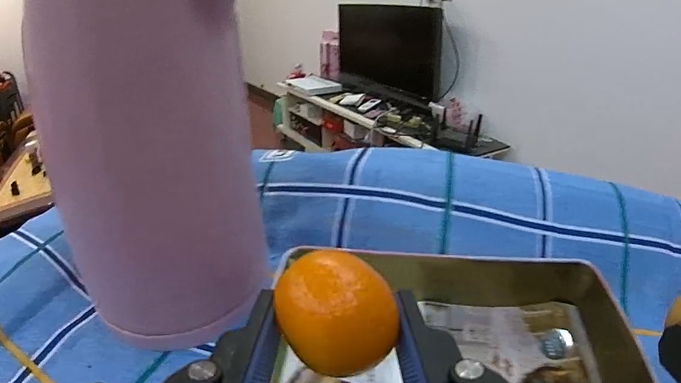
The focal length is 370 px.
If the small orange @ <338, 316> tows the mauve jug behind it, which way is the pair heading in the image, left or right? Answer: right
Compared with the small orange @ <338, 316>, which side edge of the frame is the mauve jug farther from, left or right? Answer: right
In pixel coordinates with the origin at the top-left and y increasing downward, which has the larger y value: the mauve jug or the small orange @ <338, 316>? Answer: the small orange
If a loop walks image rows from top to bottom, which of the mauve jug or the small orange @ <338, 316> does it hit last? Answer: the small orange
